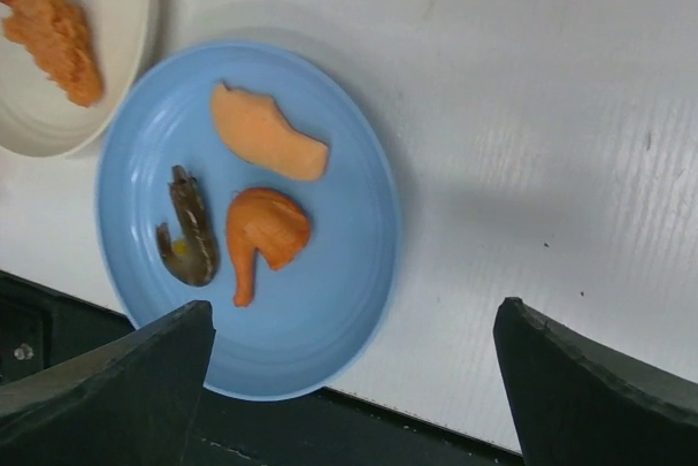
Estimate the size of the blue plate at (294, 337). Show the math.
Actual span ≈ 19.9 cm
Opposite edges: (248, 41), (248, 398)
Span in pixels = 398 - 41 = 357 px
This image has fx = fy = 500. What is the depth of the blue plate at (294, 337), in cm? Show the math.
Depth = focal length · actual span / span in pixels = 500 · 19.9 / 357 = 27.9 cm
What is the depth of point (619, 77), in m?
0.216
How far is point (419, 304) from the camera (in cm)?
26.8
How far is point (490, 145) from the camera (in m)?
0.241
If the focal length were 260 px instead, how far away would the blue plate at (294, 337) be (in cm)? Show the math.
Depth = focal length · actual span / span in pixels = 260 · 19.9 / 357 = 14.5 cm
